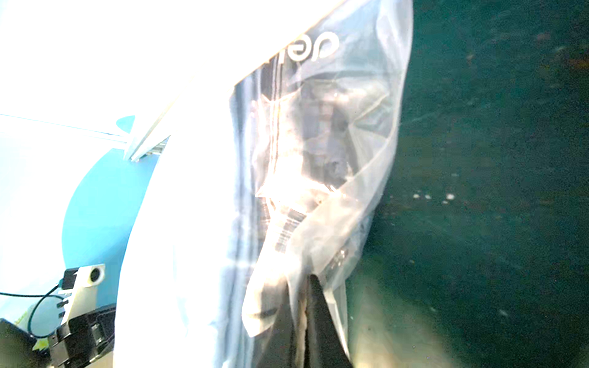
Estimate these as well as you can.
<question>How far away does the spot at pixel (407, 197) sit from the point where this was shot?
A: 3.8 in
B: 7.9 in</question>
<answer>A</answer>
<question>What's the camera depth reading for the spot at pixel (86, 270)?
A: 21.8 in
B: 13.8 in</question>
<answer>B</answer>
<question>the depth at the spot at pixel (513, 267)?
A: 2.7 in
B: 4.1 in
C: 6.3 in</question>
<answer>A</answer>
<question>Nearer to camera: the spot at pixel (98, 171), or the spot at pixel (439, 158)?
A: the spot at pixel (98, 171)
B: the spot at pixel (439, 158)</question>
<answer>B</answer>
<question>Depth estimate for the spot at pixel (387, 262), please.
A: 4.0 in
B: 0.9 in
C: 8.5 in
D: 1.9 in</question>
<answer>A</answer>
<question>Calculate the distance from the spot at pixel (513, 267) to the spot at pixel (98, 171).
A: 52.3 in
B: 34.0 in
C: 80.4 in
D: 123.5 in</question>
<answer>B</answer>
